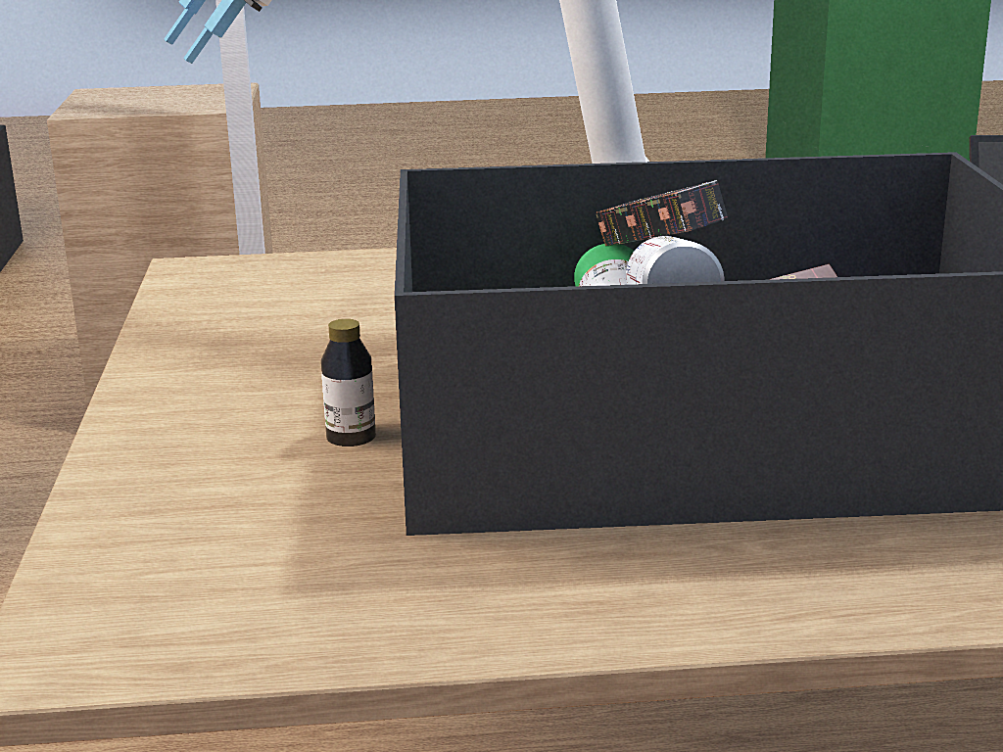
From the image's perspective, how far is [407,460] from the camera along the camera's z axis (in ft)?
3.947

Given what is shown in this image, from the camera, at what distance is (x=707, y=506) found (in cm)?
123.5

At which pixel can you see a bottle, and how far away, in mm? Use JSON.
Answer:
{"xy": [348, 386], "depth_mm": 1372}

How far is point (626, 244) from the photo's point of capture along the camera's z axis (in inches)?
61.07

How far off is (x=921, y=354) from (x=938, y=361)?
0.017 meters

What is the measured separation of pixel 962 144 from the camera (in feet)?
13.214

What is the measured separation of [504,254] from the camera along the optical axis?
5.079ft

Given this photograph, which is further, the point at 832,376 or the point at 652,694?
the point at 832,376

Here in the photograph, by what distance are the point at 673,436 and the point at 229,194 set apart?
1708 mm

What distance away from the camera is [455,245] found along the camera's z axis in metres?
1.541

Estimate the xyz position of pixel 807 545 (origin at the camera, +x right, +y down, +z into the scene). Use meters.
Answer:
(0.258, 0.143, 1.202)

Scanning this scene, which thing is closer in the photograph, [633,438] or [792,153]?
[633,438]

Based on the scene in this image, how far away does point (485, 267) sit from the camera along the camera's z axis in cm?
155.3

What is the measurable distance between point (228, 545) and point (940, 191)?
0.856 meters

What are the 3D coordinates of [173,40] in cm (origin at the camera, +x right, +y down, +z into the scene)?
(-37.6, -38.5, 163.6)

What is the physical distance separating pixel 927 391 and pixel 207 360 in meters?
0.804

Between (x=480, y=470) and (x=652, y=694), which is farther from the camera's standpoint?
(x=480, y=470)

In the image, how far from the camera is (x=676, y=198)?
1320 millimetres
